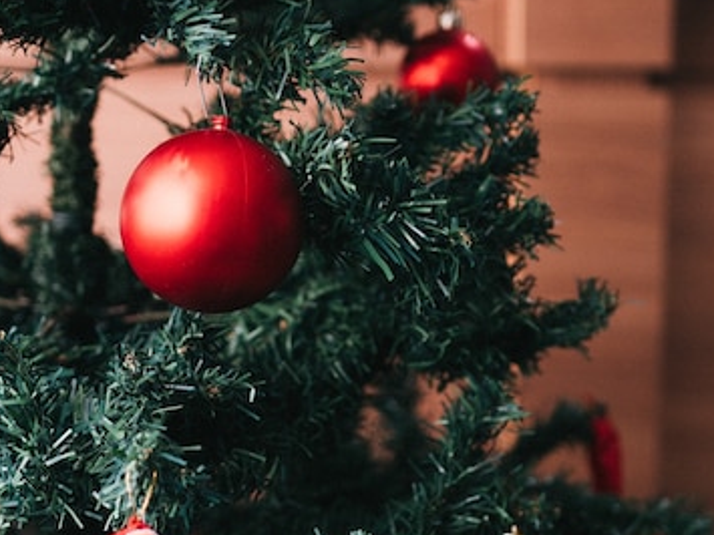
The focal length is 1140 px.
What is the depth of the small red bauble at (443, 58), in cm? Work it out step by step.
Opposite edges: (400, 69), (499, 69)
Physical size ≈ 6.7 cm
Size in pixels = 499 − 400 = 99 px
Depth = focal length × physical size ÷ size in pixels = 1140 × 6.7 ÷ 99 = 77.2 cm
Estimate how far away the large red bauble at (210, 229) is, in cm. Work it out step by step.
Opposite edges: (214, 118), (214, 314)
Physical size ≈ 8.6 cm
Size in pixels = 314 − 118 = 196 px
Depth = focal length × physical size ÷ size in pixels = 1140 × 8.6 ÷ 196 = 50.0 cm
